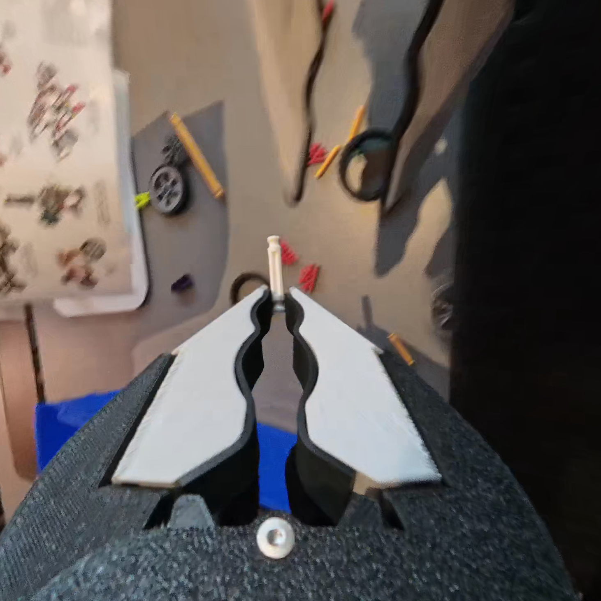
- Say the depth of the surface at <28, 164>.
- 192 mm.
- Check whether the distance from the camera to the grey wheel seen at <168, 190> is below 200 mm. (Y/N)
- N.
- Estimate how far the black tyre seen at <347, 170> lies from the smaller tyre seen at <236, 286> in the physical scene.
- 129 mm.
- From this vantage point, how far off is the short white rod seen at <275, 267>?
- 141 mm.
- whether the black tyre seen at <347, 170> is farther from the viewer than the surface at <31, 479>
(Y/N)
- N.
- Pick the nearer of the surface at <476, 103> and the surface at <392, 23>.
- The surface at <476, 103>.
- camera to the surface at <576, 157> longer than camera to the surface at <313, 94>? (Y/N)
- N.
